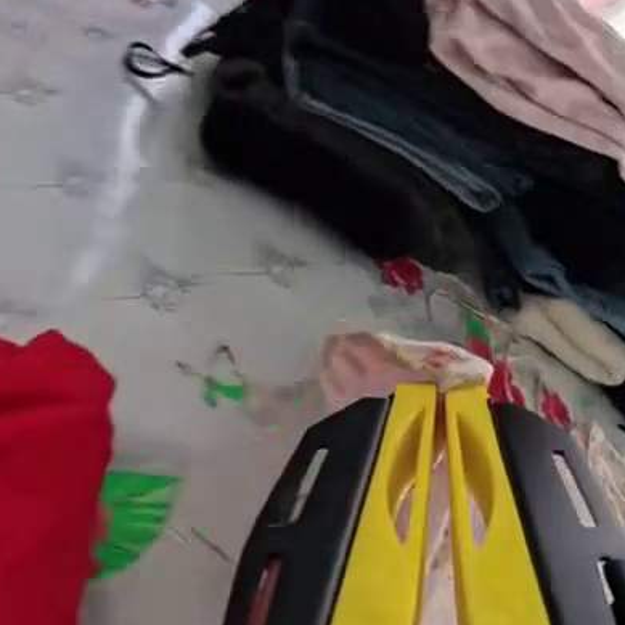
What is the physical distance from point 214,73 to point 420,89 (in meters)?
0.200

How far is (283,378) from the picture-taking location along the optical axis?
35.6cm

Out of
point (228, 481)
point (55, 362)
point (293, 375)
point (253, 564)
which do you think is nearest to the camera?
point (253, 564)

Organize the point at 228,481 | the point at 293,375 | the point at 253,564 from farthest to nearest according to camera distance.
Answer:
the point at 293,375 > the point at 228,481 > the point at 253,564

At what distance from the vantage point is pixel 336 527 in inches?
2.99

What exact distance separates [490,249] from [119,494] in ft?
1.804

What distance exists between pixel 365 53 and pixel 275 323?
0.232 metres

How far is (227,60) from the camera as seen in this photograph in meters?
0.423

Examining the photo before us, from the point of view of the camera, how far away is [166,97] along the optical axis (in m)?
0.452

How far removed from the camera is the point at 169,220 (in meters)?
0.375

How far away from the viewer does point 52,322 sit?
0.914 ft

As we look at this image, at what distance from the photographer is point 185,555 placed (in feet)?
0.808

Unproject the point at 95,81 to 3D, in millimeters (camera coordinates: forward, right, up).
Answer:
(407, -225, 226)

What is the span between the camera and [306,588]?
6.6 centimetres

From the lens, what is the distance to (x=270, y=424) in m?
0.327

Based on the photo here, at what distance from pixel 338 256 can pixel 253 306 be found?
0.131 m

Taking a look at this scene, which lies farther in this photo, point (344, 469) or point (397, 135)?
point (397, 135)

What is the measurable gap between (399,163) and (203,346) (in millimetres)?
273

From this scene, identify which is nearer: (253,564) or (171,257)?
(253,564)

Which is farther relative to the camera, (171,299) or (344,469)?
(171,299)

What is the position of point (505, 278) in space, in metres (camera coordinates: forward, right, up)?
(0.594, 0.266, 0.053)

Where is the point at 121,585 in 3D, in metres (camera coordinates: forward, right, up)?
(0.218, -0.117, -0.142)

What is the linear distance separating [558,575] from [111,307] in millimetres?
313
